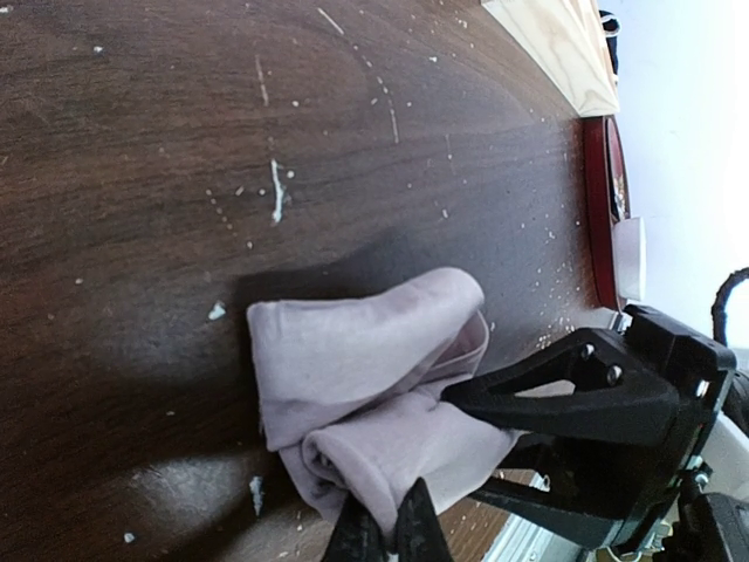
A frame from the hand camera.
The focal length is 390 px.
Taken left-right from the claw, the cloth at pixel (355, 371) is located one centimetre to the left.
In the wrist view, the vertical jog that puts the tool tip in line with the cloth at pixel (355, 371) is three centimetres up.
Along the camera's viewing axis, the cloth at pixel (355, 371) is ten centimetres out.
